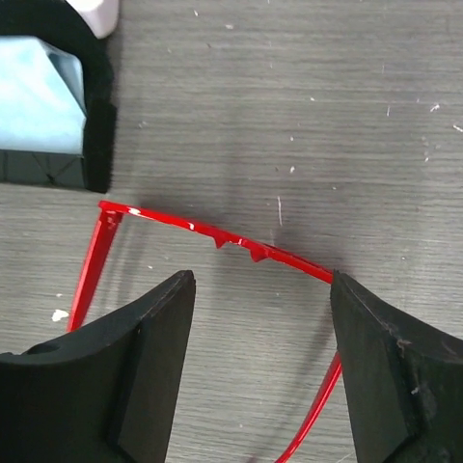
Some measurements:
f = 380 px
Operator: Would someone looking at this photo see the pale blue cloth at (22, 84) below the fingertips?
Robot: No.
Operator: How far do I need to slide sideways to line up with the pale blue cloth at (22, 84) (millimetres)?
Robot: About 137 mm to the left, I think.
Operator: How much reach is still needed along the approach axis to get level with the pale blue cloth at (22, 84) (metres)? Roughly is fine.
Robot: Estimated 0.12 m.
